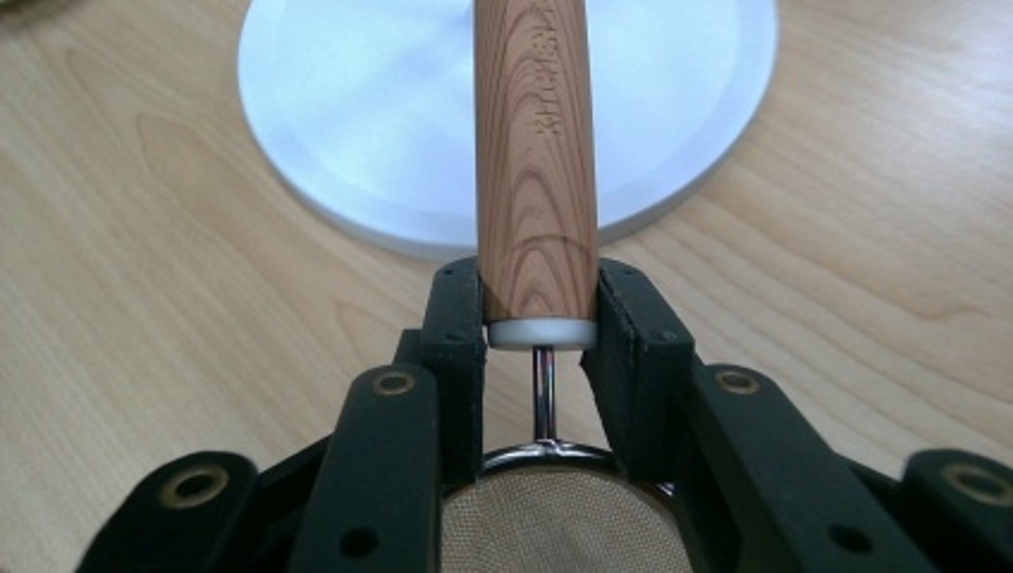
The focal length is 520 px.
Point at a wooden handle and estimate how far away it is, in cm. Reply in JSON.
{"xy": [533, 68], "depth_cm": 10.2}
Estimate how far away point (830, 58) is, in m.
0.197
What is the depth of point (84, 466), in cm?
15.8
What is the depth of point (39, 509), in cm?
15.5
